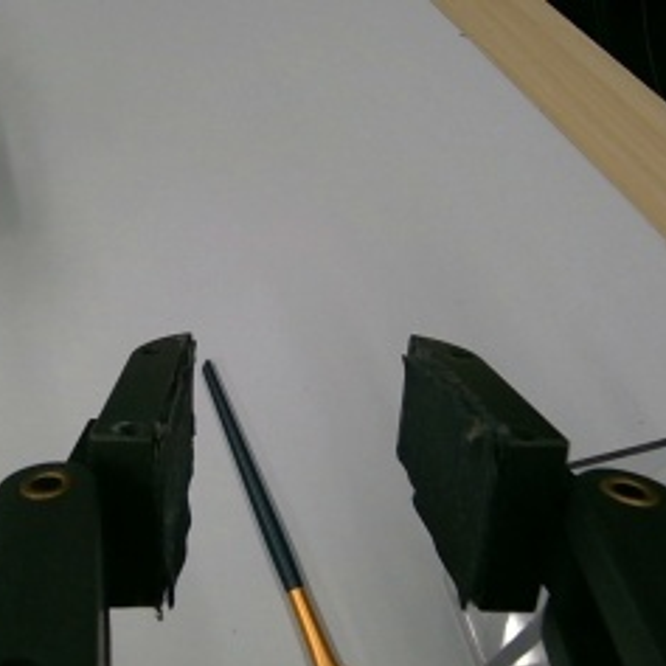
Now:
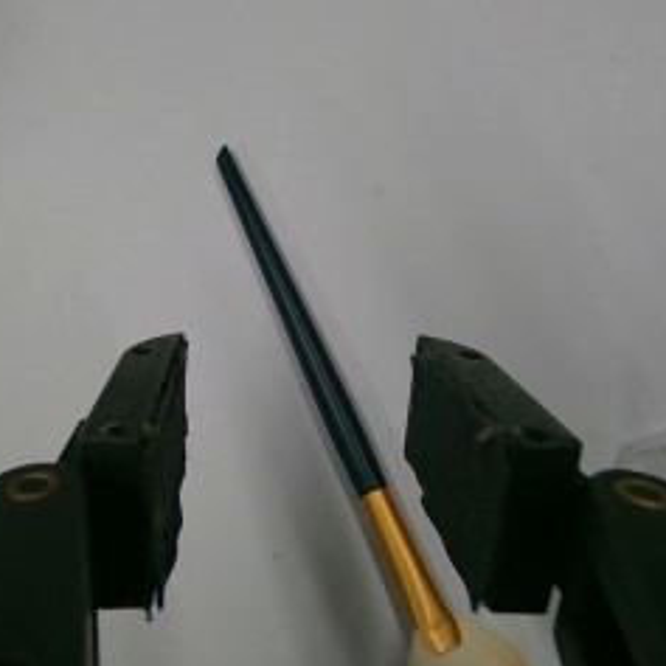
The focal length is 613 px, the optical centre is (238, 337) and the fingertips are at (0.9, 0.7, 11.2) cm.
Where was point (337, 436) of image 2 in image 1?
[269, 542]
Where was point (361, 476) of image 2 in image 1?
[286, 576]
